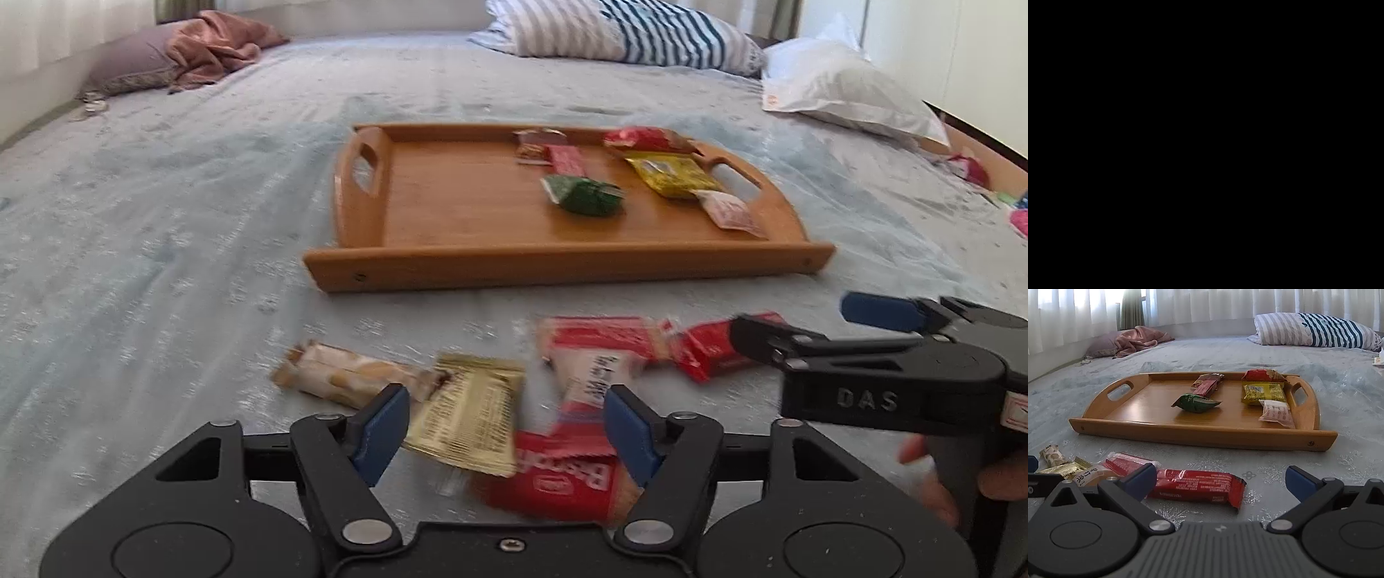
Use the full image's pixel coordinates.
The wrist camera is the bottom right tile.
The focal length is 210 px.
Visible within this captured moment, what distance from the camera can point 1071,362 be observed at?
112.5cm

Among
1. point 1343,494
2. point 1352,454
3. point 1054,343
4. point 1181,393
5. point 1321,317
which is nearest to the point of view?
point 1343,494

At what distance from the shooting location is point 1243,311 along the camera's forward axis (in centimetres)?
144.4

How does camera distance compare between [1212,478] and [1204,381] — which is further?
[1204,381]

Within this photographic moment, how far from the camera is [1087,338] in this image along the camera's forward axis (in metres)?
1.184

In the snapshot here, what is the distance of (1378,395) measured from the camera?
0.301 m

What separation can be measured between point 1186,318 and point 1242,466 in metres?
1.717

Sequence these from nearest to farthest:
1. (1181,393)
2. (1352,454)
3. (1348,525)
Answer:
(1348,525), (1352,454), (1181,393)

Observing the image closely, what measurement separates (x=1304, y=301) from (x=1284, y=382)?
1.415m

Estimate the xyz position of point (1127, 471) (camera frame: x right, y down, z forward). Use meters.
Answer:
(-0.077, 0.038, 0.191)

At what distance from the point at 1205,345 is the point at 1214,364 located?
2.084 feet

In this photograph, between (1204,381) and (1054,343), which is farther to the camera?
(1054,343)

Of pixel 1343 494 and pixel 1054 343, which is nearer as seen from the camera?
pixel 1343 494

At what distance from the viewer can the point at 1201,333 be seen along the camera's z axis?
1627 mm

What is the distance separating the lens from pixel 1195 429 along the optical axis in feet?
0.773

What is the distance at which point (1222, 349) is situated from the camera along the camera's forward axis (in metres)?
0.935

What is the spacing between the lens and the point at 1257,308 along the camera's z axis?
1.391 metres

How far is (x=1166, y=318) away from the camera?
1614mm

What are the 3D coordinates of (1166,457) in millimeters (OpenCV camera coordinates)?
(-45, 27, 233)

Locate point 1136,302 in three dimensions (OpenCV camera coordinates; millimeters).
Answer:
(-624, -1095, 1445)

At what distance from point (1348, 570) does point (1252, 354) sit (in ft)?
2.746

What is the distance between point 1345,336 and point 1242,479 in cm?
132.4

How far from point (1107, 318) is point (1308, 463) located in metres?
1.667
